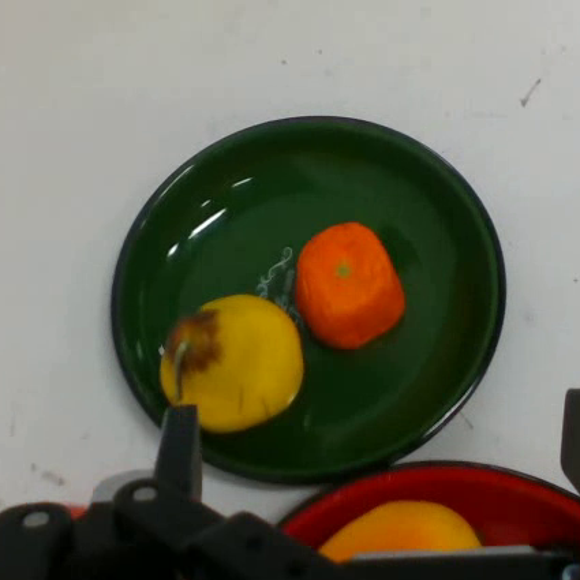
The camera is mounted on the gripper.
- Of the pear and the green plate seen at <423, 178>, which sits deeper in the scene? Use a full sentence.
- Of the pear and the green plate seen at <423, 178>, the one farther from the camera is the green plate.
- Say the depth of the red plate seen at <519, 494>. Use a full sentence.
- The depth at the red plate seen at <519, 494> is 15.7 inches.
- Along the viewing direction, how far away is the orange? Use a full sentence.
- The camera is separated from the orange by 17.4 inches.
